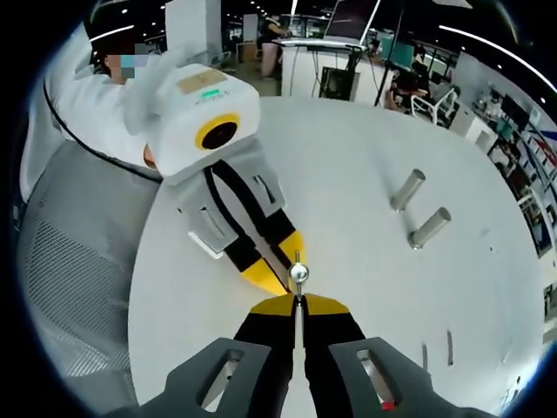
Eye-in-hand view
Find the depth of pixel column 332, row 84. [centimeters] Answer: 200.3 centimeters
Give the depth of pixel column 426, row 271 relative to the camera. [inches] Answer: 6.9 inches
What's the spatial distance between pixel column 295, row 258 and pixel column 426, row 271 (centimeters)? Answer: 17.4 centimeters
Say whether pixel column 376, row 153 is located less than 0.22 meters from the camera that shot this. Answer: no
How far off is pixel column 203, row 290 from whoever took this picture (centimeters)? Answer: 15.7 centimeters
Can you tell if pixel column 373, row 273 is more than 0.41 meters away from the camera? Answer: no
